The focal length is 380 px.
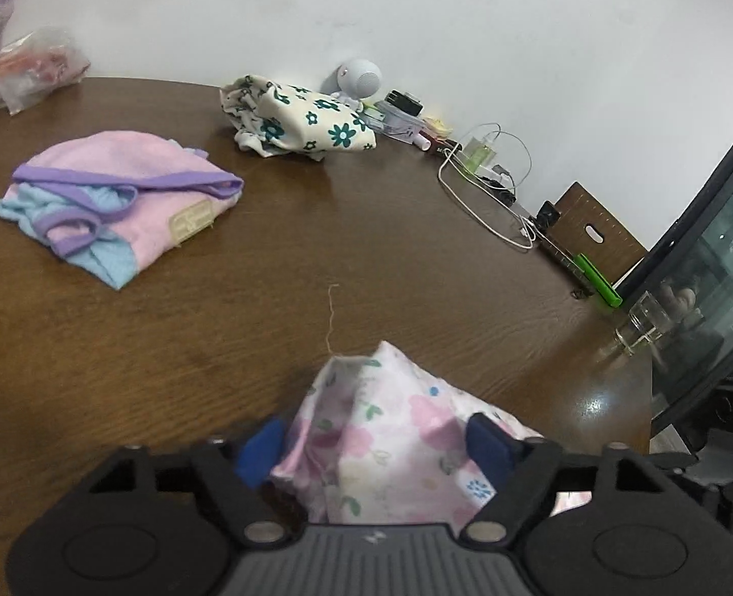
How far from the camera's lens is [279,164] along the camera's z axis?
379mm

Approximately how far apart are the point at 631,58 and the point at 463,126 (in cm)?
111.4

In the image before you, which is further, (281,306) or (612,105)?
(612,105)

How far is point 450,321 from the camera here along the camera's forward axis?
0.311m

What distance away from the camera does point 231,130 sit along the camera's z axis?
396 millimetres

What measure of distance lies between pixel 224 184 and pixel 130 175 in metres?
0.071

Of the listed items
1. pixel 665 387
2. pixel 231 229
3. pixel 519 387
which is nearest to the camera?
pixel 231 229

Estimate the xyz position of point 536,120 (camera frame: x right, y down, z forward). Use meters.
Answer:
(0.608, -0.661, 1.175)

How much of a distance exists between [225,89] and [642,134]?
5.513 feet

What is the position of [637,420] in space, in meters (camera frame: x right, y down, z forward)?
(0.362, 0.155, 0.391)

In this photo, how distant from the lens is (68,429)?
0.109 meters

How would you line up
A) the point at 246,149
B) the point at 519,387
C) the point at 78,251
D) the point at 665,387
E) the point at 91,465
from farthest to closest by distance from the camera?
the point at 665,387 → the point at 246,149 → the point at 519,387 → the point at 78,251 → the point at 91,465

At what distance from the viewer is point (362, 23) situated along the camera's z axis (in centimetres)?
58.3

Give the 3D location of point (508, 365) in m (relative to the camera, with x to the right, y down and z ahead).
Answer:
(0.123, 0.057, 0.309)

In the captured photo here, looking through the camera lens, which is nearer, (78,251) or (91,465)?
(91,465)

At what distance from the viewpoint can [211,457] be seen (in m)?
0.083

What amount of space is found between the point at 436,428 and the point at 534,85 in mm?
1263

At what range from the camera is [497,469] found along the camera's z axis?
100 mm

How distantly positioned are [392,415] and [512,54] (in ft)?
3.601

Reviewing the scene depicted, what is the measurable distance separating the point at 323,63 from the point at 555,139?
1.162 meters

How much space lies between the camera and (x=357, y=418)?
0.417 feet

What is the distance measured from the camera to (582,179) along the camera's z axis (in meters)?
1.437

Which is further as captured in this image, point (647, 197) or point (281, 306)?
point (647, 197)
